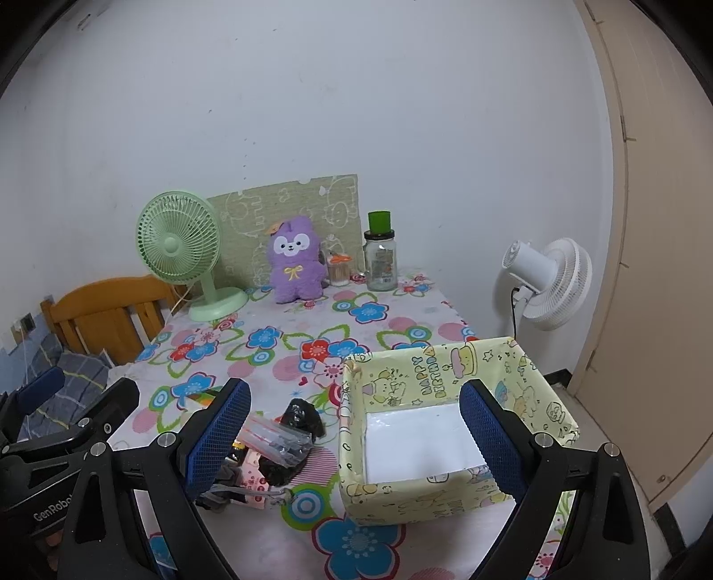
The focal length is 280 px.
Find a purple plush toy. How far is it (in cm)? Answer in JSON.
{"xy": [298, 275], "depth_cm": 63.8}
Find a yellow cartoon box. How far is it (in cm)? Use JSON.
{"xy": [390, 383], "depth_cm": 29.5}
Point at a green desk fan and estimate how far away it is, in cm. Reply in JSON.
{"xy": [177, 228], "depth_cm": 47.0}
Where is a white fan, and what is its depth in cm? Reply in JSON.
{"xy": [555, 276], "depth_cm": 61.4}
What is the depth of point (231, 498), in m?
0.22
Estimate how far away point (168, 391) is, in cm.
38.1
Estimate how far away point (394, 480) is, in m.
0.24
